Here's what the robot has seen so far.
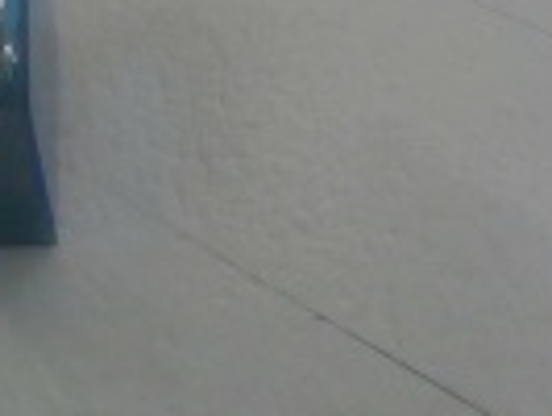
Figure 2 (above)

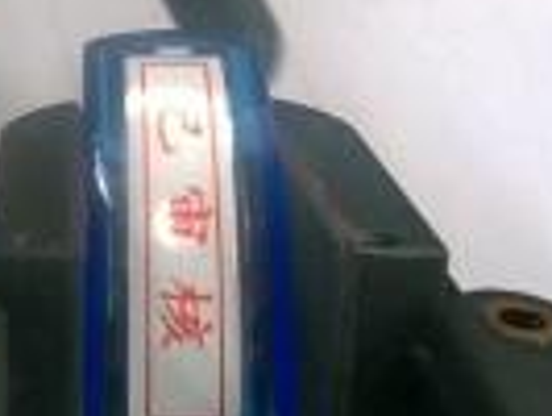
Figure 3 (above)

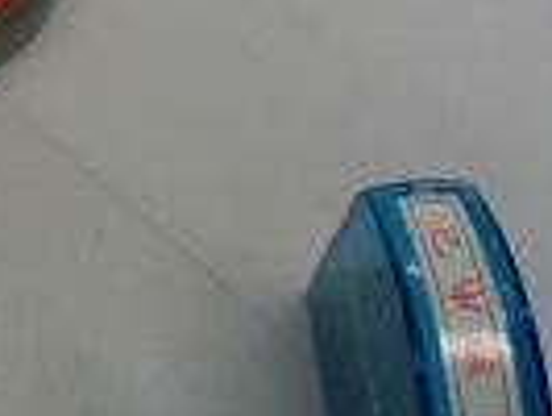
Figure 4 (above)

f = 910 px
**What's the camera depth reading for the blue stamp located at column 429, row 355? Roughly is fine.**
140 mm.

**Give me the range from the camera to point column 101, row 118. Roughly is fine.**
216 mm.

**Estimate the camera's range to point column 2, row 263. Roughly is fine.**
197 mm.

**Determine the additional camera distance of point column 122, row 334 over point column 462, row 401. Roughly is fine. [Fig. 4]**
54 mm.

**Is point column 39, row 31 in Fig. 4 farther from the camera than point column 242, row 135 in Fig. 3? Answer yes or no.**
Yes.

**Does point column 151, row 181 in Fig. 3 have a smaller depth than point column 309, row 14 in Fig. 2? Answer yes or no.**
Yes.

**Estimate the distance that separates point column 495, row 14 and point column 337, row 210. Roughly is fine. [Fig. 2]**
68 mm.

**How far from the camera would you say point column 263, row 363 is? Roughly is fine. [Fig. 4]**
195 mm.

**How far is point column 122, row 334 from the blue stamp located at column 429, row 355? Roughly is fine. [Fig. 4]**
77 mm.

